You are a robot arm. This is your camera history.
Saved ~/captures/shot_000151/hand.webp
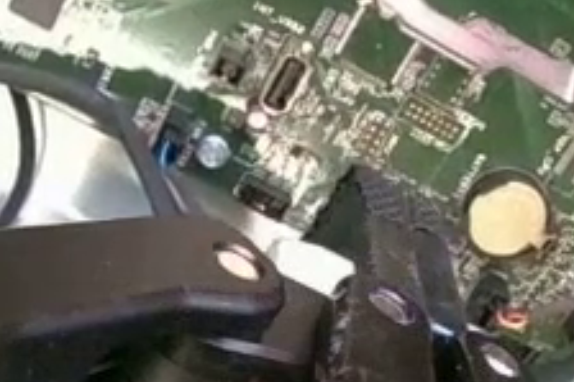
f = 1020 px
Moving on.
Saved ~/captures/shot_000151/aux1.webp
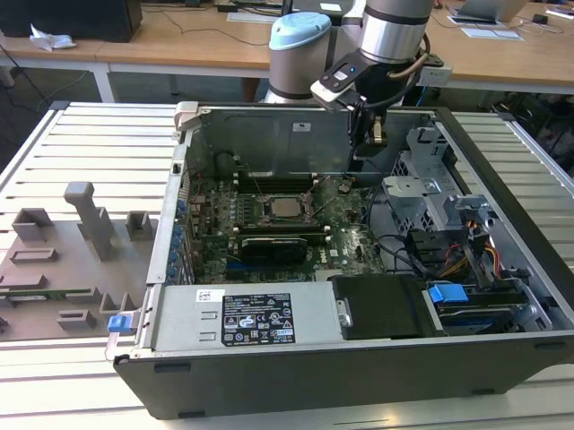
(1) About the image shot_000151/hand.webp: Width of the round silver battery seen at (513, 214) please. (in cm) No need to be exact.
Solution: 2 centimeters
